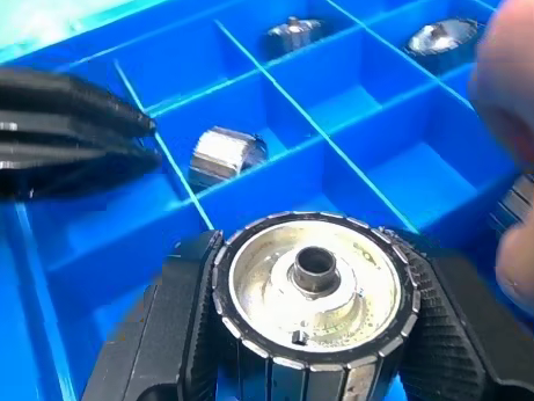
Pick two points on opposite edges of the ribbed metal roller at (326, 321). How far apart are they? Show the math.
Physical size ≈ 3.1 cm
Endpoints: (221, 321), (414, 321)
Apparent size = 414 - 221 = 193 px
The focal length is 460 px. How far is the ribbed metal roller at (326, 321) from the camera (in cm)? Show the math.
Distance = focal length * physical size / apparent size = 460 * 3.1 / 193 = 7.4 cm
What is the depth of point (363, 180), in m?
0.154
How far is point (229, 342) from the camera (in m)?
0.074
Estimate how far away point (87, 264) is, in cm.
14.6
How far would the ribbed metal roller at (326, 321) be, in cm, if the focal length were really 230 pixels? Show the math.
Distance = focal length * physical size / apparent size = 230 * 3.1 / 193 = 3.7 cm
